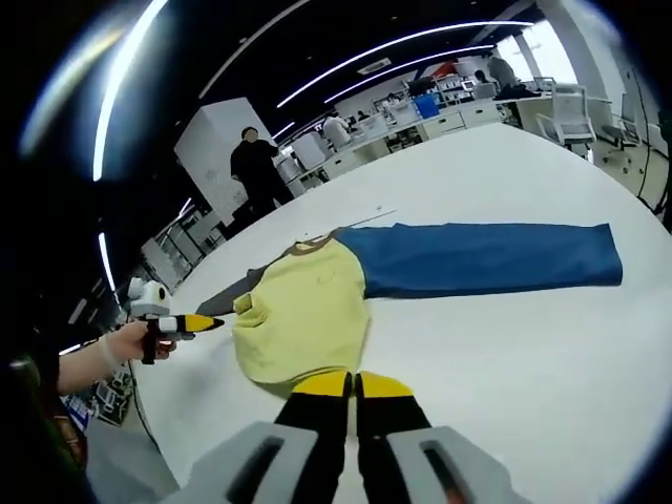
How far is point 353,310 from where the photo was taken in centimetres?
24.6

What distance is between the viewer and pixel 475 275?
0.197m

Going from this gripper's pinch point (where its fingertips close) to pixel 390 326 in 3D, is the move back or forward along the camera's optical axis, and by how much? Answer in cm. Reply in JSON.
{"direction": "forward", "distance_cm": 8.2}

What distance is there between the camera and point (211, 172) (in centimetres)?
253.7

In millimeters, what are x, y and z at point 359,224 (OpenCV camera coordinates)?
(21, -89, 435)

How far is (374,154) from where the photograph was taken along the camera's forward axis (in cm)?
269.2

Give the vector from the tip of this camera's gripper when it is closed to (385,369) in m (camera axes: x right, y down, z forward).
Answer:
(0.020, 0.031, 0.047)

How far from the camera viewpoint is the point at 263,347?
0.259m

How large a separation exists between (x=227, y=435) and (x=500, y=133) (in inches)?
37.38

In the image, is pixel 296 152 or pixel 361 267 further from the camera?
pixel 296 152

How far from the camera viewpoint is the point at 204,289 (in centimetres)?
77.9

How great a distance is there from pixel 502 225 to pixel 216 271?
3.389 ft

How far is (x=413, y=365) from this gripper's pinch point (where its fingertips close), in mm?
60

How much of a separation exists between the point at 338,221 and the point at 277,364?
1.201 feet

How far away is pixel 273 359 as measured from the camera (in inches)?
9.48

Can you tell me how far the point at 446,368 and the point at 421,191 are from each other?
0.361m

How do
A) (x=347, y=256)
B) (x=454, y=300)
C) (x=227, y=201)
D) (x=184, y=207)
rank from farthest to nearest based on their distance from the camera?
(x=184, y=207), (x=227, y=201), (x=347, y=256), (x=454, y=300)

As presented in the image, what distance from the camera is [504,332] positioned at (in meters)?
0.139

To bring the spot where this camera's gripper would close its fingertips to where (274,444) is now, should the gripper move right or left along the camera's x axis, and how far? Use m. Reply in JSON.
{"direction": "left", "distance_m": 0.035}

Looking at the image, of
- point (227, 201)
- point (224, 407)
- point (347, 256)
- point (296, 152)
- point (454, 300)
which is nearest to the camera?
point (454, 300)

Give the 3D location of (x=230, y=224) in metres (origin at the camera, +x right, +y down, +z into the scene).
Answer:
(-1.799, -0.675, 2.961)

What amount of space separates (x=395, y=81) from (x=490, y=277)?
24.872 ft

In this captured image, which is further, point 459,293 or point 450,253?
point 450,253

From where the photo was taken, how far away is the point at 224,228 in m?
3.241

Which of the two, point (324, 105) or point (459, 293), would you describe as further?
point (324, 105)

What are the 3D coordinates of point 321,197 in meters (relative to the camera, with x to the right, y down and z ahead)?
(-0.106, -0.275, 0.824)

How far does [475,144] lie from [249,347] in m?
0.737
